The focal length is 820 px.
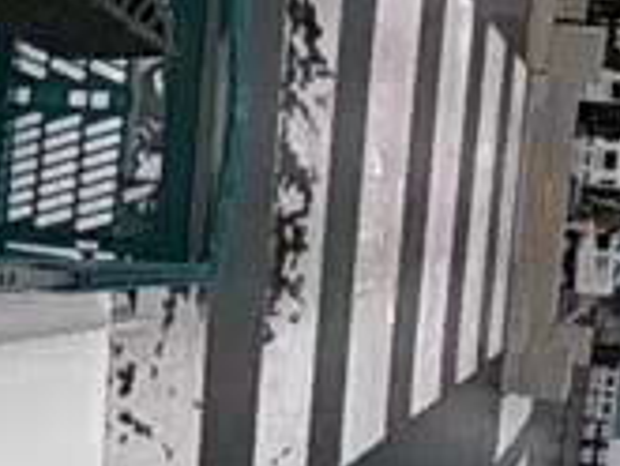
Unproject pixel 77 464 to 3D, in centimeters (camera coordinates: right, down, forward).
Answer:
(-16.7, 17.1, 63.2)

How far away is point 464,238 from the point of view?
4804 millimetres

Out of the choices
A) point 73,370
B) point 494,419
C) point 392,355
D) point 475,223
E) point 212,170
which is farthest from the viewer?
point 494,419

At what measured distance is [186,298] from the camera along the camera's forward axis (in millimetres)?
2162

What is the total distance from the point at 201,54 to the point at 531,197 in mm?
6586

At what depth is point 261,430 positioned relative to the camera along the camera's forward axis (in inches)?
102.20

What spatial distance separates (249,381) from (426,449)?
7.351 feet

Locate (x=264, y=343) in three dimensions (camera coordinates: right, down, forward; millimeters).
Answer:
(-128, 347, 2585)

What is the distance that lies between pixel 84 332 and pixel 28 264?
11.19 inches

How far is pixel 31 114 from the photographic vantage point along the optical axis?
0.526m

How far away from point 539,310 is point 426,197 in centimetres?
316.4

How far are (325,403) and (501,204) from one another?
3.104 meters

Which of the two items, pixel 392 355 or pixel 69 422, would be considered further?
pixel 392 355

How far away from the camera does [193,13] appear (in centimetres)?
48.1

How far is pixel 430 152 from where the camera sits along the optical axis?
399.2 cm

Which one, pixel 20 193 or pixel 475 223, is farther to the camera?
pixel 475 223

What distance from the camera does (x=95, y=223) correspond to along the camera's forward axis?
1.659 feet

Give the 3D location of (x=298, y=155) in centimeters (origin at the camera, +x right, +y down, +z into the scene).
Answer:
(-2.2, -24.1, 267.4)

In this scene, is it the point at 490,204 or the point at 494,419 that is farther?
the point at 494,419

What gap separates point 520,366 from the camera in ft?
20.982

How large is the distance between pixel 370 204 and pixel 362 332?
20.78 inches

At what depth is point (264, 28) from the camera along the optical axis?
2406 mm

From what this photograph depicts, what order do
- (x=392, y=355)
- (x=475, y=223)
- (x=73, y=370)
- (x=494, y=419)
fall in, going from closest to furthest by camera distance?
(x=73, y=370), (x=392, y=355), (x=475, y=223), (x=494, y=419)
